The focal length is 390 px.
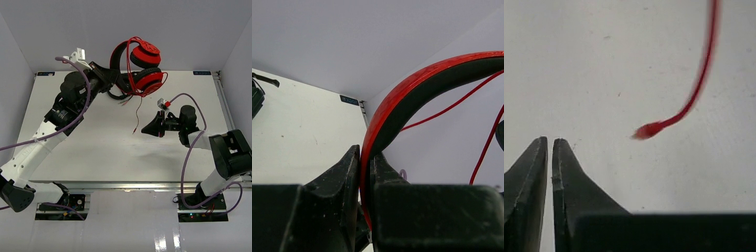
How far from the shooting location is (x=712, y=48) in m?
0.316

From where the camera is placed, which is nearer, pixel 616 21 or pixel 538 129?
pixel 538 129

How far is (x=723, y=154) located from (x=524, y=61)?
0.209 metres

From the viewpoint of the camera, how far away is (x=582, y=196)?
0.090 metres

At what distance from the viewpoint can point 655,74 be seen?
0.318 m

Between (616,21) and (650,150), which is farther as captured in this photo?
(616,21)

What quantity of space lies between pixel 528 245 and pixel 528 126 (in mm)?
257

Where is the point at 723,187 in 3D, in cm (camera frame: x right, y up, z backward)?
(5.8, -3.9, -26.0)

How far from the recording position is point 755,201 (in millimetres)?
251

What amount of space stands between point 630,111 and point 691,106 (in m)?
0.046

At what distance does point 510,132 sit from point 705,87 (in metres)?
0.167

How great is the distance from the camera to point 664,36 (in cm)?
33.5

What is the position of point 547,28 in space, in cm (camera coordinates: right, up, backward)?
(-8.4, 9.9, -38.2)

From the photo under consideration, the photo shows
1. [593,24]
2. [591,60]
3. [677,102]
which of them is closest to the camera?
[677,102]

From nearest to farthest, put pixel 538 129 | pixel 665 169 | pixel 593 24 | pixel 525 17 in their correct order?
pixel 665 169, pixel 538 129, pixel 593 24, pixel 525 17

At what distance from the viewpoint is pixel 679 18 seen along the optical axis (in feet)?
1.117

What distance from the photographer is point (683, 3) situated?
1.141ft

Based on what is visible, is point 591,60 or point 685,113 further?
point 591,60

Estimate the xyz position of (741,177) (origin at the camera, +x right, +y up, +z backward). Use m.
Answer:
(0.070, -0.033, -0.260)

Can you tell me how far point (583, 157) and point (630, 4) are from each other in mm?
160

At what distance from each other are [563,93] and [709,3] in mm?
148

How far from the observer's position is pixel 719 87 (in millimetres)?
296

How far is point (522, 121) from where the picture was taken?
330 mm
